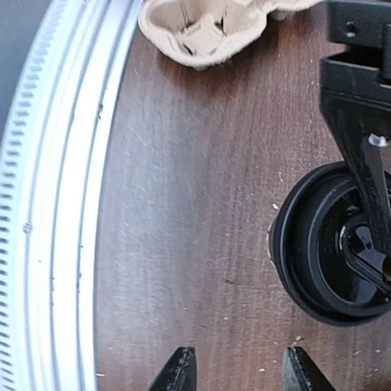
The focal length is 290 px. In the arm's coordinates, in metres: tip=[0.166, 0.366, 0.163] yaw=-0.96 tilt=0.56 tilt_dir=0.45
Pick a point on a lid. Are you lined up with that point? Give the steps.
Lid: at (334, 259)
Where the gripper would land: (221, 294)
Offset right in the image ≈ 0.048 m
Offset up in the image ≈ 0.032 m
Image right, in the arm's axes = (cos(yaw), sin(yaw)) = (cos(-0.96), sin(-0.96)) = (0.574, -0.819)
Image up, in the arm's axes = (-sin(yaw), cos(yaw)) = (0.819, 0.574)
Move = offset right × image right + offset up × image up = 0.048 × (0.574, -0.819) + 0.032 × (0.819, 0.574) = (0.054, -0.021) m
Goal = tip + move = (0.166, 0.366) + (0.054, -0.021) = (0.220, 0.345) m
Distance to move = √(0.054² + (-0.021)²) = 0.058 m
Lined up (within 0.02 m)? 0.058 ≥ 0.02, so no
